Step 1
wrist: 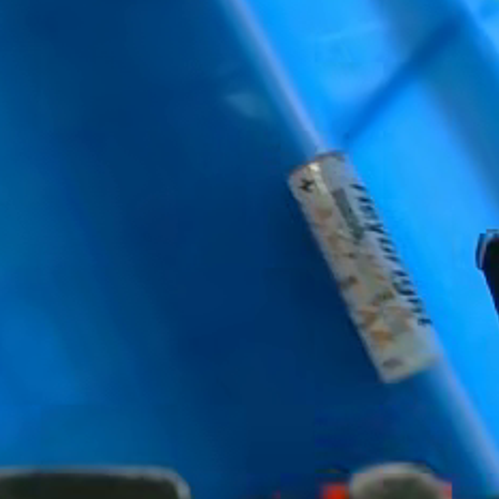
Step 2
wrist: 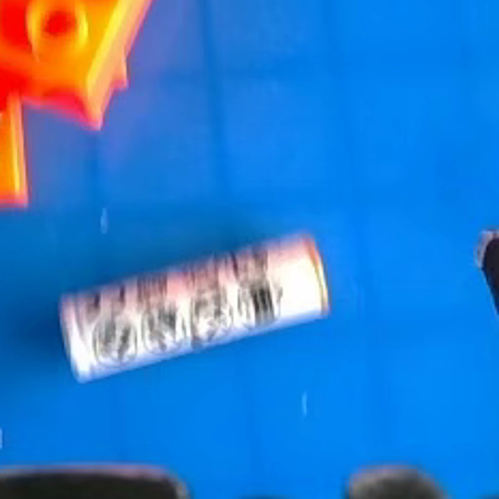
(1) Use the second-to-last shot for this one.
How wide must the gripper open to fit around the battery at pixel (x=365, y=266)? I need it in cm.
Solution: Roughly 1.3 cm.
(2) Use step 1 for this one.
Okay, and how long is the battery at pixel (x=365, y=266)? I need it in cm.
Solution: around 4.6 cm
